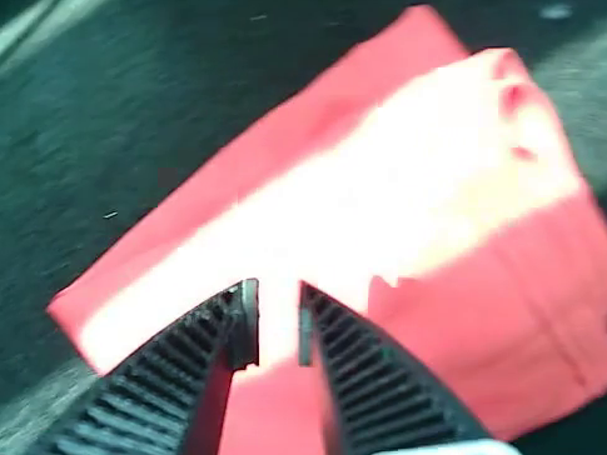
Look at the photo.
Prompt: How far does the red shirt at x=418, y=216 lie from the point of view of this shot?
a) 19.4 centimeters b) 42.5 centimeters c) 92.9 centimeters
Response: a

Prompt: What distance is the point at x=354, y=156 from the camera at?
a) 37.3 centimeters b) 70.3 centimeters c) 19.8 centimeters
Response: c

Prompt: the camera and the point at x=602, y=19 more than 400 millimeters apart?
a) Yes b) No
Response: b

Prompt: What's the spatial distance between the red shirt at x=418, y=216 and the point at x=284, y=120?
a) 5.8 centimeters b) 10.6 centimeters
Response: a

